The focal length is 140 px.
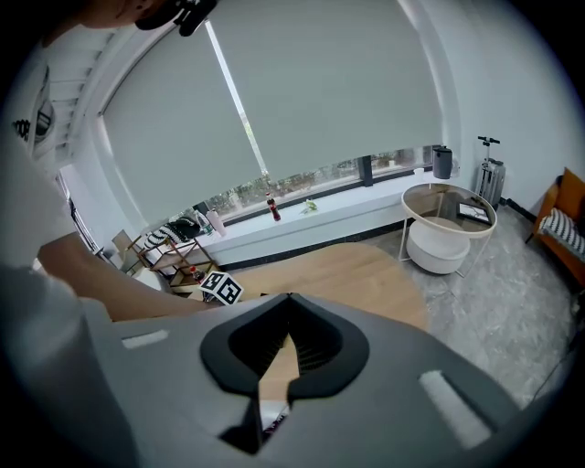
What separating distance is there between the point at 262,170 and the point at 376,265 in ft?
3.365

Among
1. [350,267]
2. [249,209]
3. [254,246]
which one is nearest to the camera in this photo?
[350,267]

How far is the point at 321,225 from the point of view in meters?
1.092

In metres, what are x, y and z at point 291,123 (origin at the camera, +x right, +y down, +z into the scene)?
(-0.004, -0.769, 0.871)

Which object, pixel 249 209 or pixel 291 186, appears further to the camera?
pixel 249 209

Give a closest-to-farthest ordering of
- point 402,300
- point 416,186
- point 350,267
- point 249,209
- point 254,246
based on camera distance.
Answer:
point 402,300
point 350,267
point 416,186
point 254,246
point 249,209

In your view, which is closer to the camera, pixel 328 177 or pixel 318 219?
pixel 318 219

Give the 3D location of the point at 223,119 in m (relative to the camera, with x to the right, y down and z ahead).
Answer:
(-0.525, -0.845, 0.836)

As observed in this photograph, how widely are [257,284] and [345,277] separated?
13.91 inches

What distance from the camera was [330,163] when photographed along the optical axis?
1017mm

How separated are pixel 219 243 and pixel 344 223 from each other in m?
1.132

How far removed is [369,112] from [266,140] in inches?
32.61

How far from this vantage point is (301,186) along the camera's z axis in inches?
51.82

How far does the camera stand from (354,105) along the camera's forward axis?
30.23 inches

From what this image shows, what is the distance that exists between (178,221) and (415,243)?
1.821m

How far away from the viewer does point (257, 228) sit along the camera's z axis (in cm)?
115.6

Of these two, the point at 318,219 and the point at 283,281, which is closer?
the point at 283,281

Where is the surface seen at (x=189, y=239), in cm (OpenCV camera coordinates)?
(-90.0, 9.9, 105.8)

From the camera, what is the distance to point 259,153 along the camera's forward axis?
3.255 feet

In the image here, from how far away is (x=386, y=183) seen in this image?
1.096 m

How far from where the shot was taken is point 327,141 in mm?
929

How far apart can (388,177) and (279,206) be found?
1096 mm

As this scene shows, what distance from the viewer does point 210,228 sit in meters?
1.244
